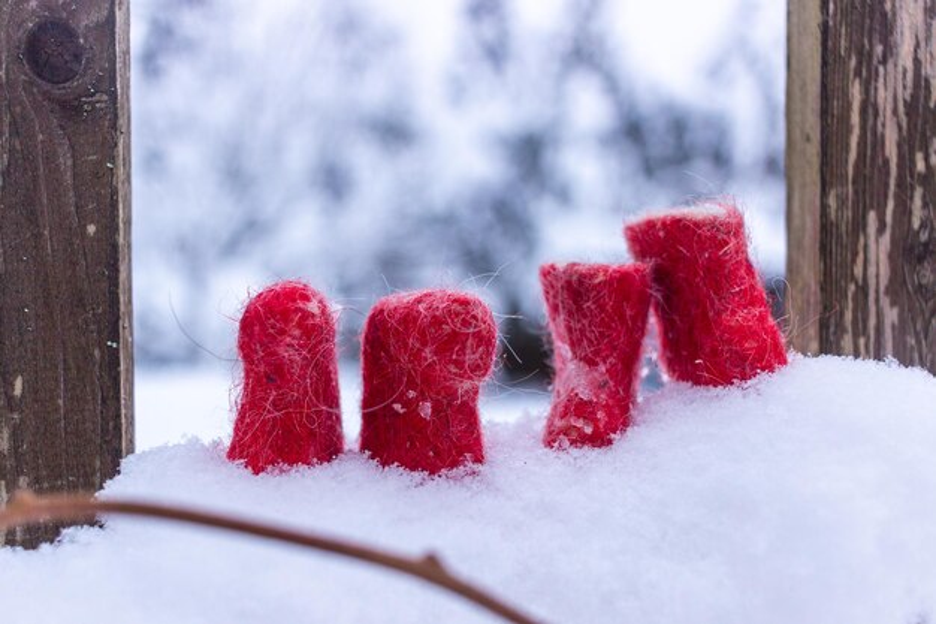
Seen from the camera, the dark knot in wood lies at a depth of fifteen inches.
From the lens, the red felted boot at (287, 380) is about fourteen inches away.
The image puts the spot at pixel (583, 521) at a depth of thirteen inches.
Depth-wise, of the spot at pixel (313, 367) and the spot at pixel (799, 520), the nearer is the spot at pixel (799, 520).
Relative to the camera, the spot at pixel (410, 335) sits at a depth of fourteen inches.
